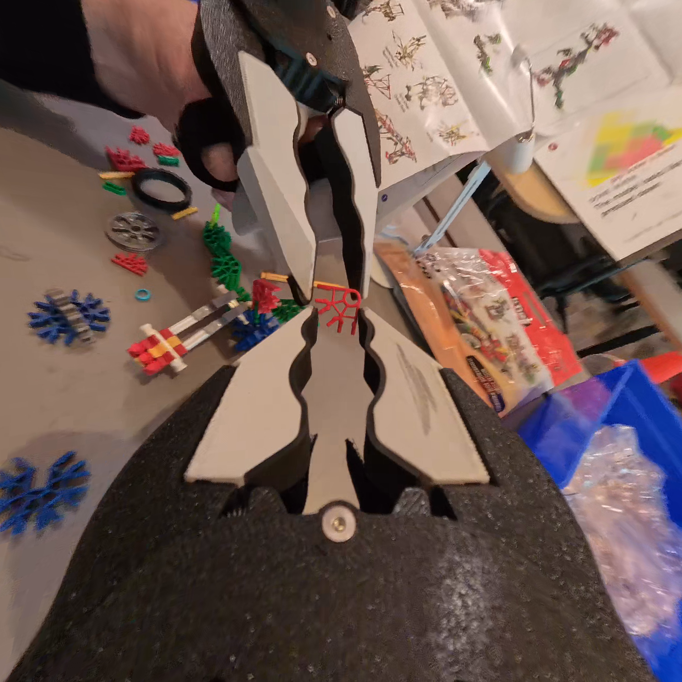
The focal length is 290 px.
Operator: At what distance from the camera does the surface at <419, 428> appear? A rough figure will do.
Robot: About 7 centimetres.
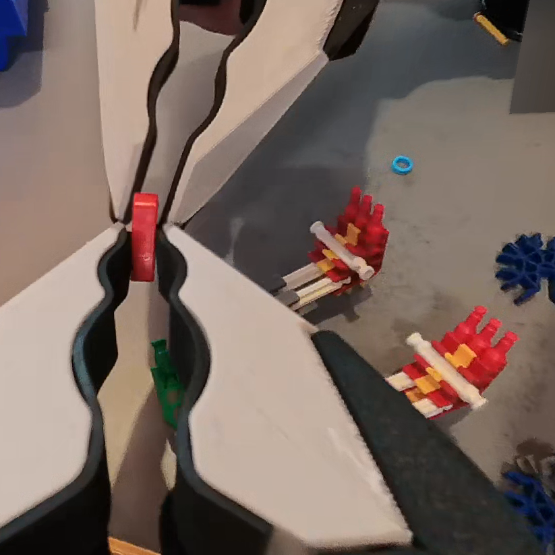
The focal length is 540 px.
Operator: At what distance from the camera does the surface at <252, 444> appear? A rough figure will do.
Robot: About 8 centimetres.
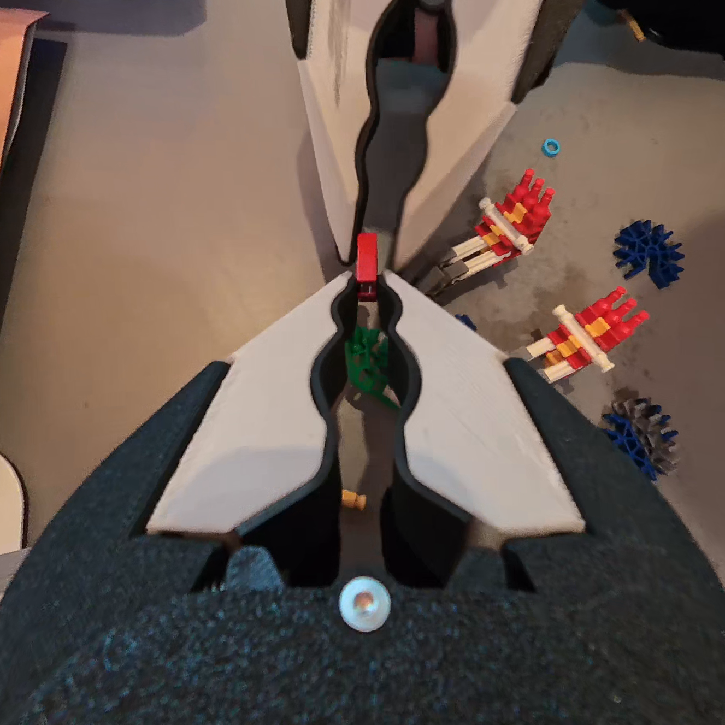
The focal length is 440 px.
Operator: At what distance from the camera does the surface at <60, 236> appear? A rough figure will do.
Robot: About 19 centimetres.
